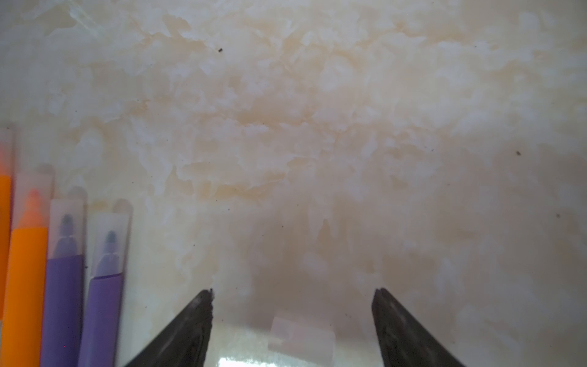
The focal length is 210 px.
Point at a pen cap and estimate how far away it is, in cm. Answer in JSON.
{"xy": [108, 247], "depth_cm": 13.2}
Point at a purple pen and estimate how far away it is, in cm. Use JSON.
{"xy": [105, 292], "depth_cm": 12.4}
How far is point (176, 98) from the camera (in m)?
0.16
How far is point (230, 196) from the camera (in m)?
0.14
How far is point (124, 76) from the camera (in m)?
0.16
